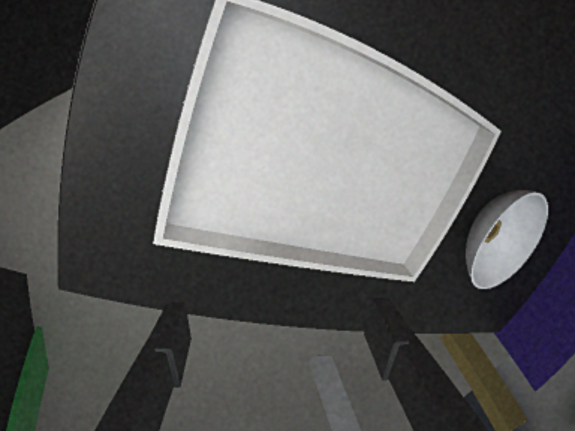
Q: From the camera's point of view, which is nearer: the bowl at (509, 240) or point (235, 234)?
A: That's point (235, 234).
Q: Depth to the tray at (315, 150), please. Use mm.
A: The camera is 255mm from the tray at (315, 150).
Q: Which is nearer in depth, point (503, 340) or point (84, 346)?
A: Point (503, 340) is nearer.
Q: What's the depth to point (86, 388) (mm)?
A: Around 1703mm.
